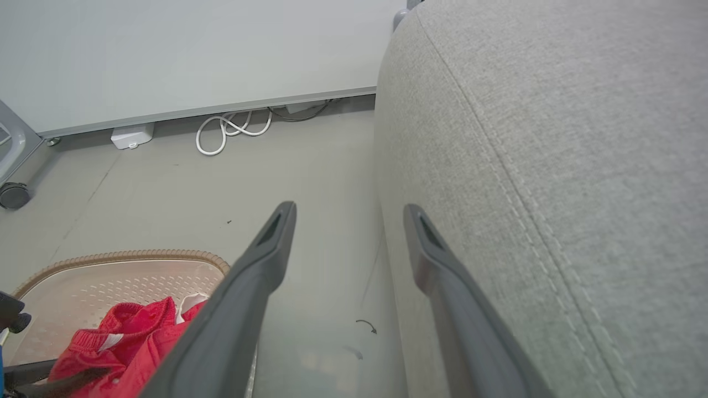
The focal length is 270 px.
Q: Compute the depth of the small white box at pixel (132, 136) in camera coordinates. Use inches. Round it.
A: 27 in
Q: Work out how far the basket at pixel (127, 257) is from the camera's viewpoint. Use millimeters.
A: 319 mm
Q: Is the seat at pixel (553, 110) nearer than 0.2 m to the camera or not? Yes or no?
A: Yes
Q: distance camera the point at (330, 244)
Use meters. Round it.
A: 0.48 m
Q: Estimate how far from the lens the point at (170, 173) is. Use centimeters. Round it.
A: 63 cm
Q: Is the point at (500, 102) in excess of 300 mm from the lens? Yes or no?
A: No
